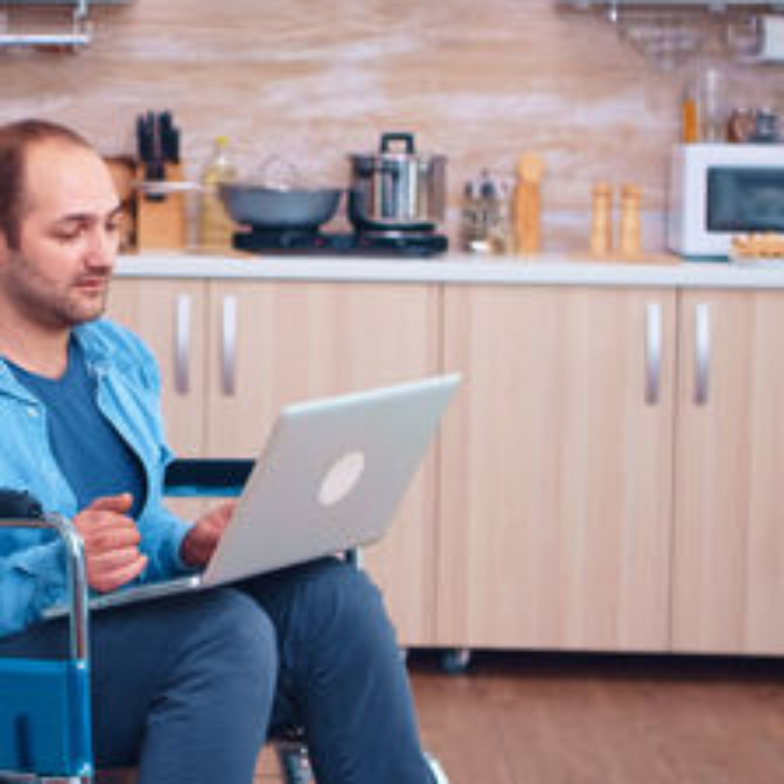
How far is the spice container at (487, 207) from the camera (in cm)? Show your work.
Endpoints: (487, 170), (482, 254)
Real size ≈ 19.0 cm
Size in the image = √((487 - 482)² + (254 - 170)²) = 84 px
Focal length ≈ 2300 px
Distance from the camera = focal length × real size / size in the image = 2300 × 19.0 / 84 = 520.2 cm
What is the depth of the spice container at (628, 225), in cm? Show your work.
Endpoints: (630, 183), (629, 257)
Real size ≈ 16.7 cm
Size in the image = √((630 - 629)² + (257 - 183)²) = 74 px
Distance from the camera = focal length × real size / size in the image = 2300 × 16.7 / 74 = 519.1 cm
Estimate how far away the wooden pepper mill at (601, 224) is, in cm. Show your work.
Endpoints: (603, 181), (601, 257)
Real size ≈ 17.3 cm
Size in the image = √((603 - 601)² + (257 - 181)²) = 76 px
Distance from the camera = focal length × real size / size in the image = 2300 × 17.3 / 76 = 523.6 cm
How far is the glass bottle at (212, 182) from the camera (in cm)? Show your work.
Endpoints: (218, 136), (216, 252)
Real size ≈ 26.6 cm
Size in the image = √((218 - 216)² + (252 - 136)²) = 116 px
Distance from the camera = focal length × real size / size in the image = 2300 × 26.6 / 116 = 527.4 cm
